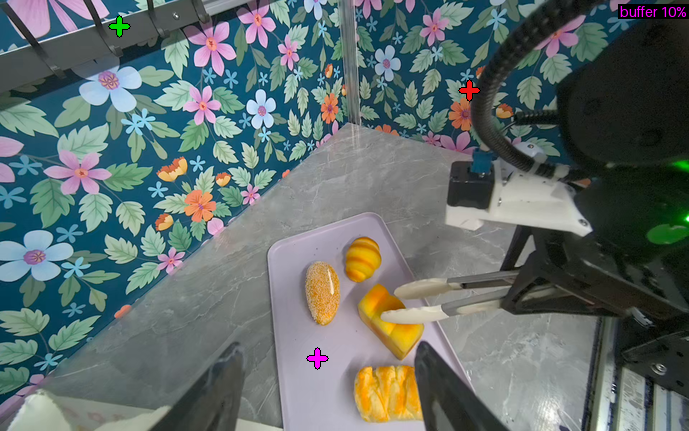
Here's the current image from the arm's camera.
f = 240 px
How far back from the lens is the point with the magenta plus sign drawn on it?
roughly 39.3cm
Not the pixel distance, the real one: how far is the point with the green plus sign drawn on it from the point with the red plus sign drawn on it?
roughly 71.9cm
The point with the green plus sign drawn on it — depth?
roughly 35.1cm
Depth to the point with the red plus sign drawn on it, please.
roughly 61.7cm
